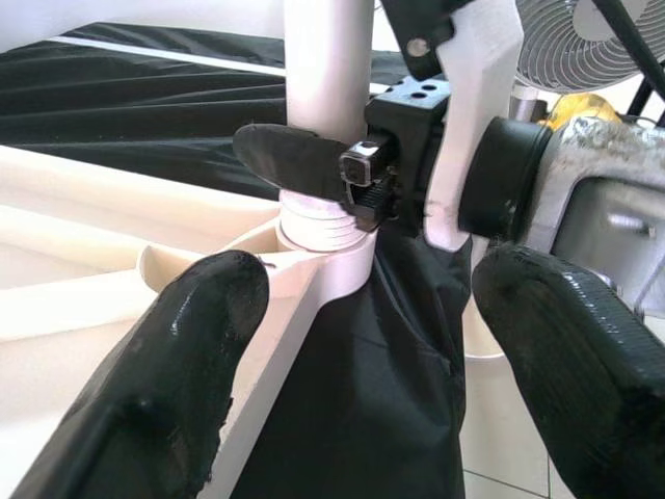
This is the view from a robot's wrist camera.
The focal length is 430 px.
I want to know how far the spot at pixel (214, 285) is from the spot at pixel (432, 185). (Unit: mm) 89mm
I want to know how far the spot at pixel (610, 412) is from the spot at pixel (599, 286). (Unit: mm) 22mm
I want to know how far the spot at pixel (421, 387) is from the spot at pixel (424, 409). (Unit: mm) 13mm
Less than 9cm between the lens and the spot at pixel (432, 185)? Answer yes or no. No
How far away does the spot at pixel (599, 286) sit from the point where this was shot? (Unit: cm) 7.1cm
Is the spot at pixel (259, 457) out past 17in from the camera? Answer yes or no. No
